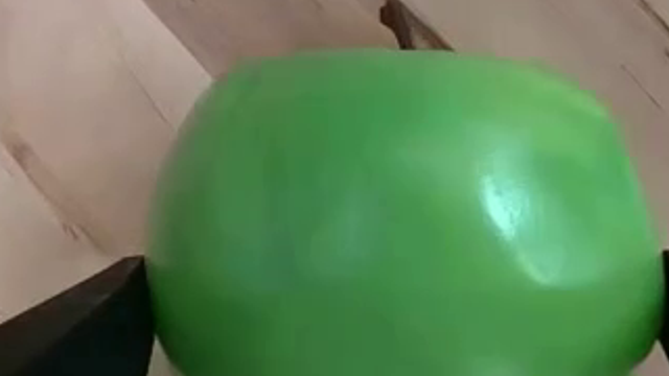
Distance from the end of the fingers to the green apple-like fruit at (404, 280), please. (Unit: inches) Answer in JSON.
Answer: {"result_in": 1.2}
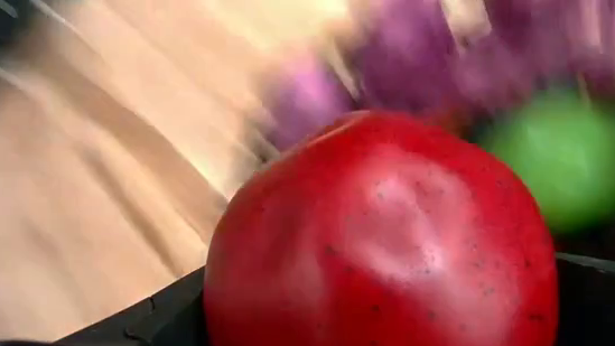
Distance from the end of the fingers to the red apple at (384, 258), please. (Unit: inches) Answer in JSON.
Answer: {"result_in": 1.8}
